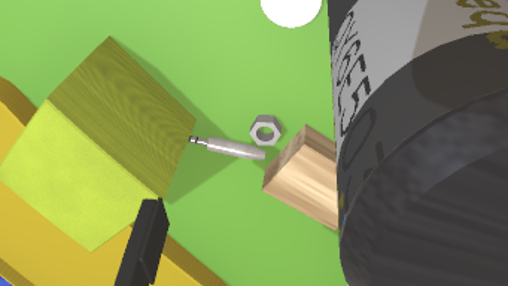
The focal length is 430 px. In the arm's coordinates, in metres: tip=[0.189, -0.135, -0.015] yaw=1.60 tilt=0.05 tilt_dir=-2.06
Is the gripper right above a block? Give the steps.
Block: pixel (306, 176)
Where the gripper would land: (304, 111)
Gap right in the image: about 0.001 m
Gap up in the image: about -0.024 m
Image right, in the arm's axes = (cos(yaw), sin(yaw)) = (cos(1.60), sin(1.60)) = (-0.029, 1.000)
Image up, in the arm's axes = (-sin(yaw), cos(yaw)) = (-1.000, -0.029)
Move = gap right * image right + gap up * image up = 0.001 * (-0.029, 1.000) + (-0.024) * (-1.000, -0.029) = (0.024, 0.002) m
Target = tip + move = (0.189, -0.135) + (0.024, 0.002) = (0.213, -0.133) m
Distance to move = sqrt(0.024^2 + 0.002^2) = 0.024 m
Lined up (within 0.02 m)? 0.024 >= 0.02, so no
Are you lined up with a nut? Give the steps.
Nut: pixel (262, 136)
Where the gripper would land: (304, 111)
Gap right in the image: about -0.019 m
Gap up in the image: about -0.012 m
Image right, in the arm's axes = (cos(yaw), sin(yaw)) = (cos(1.60), sin(1.60)) = (-0.029, 1.000)
Image up, in the arm's axes = (-sin(yaw), cos(yaw)) = (-1.000, -0.029)
Move = gap right * image right + gap up * image up = -0.019 * (-0.029, 1.000) + (-0.012) * (-1.000, -0.029) = (0.013, -0.019) m
Target = tip + move = (0.189, -0.135) + (0.013, -0.019) = (0.202, -0.154) m
Distance to move = sqrt(0.013^2 + (-0.019)^2) = 0.023 m
Lined up (within 0.02 m)? 0.023 >= 0.02, so no
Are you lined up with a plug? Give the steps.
Plug: pixel (230, 148)
Where the gripper would land: (304, 111)
Gap right in the image: about -0.036 m
Gap up in the image: about -0.017 m
Image right, in the arm's axes = (cos(yaw), sin(yaw)) = (cos(1.60), sin(1.60)) = (-0.029, 1.000)
Image up, in the arm's axes = (-sin(yaw), cos(yaw)) = (-1.000, -0.029)
Move = gap right * image right + gap up * image up = -0.036 * (-0.029, 1.000) + (-0.017) * (-1.000, -0.029) = (0.018, -0.036) m
Target = tip + move = (0.189, -0.135) + (0.018, -0.036) = (0.207, -0.171) m
Distance to move = sqrt(0.018^2 + (-0.036)^2) = 0.040 m
Lined up (within 0.02 m)? 0.040 >= 0.02, so no
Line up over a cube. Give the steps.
Cube: pixel (99, 148)
Where the gripper would land: (304, 111)
Gap right in the image: about -0.072 m
Gap up in the image: about 0.019 m (measured in the arm's xy plane; from this camera angle, the point appears below the landing spot)
Image right, in the arm's axes = (cos(yaw), sin(yaw)) = (cos(1.60), sin(1.60)) = (-0.029, 1.000)
Image up, in the arm's axes = (-sin(yaw), cos(yaw)) = (-1.000, -0.029)
Move = gap right * image right + gap up * image up = -0.072 * (-0.029, 1.000) + 0.019 * (-1.000, -0.029) = (-0.017, -0.073) m
Target = tip + move = (0.189, -0.135) + (-0.017, -0.073) = (0.172, -0.208) m
Distance to move = sqrt((-0.017)^2 + (-0.073)^2) = 0.075 m
Already lined up (within 0.02 m)? 0.075 >= 0.02, so no
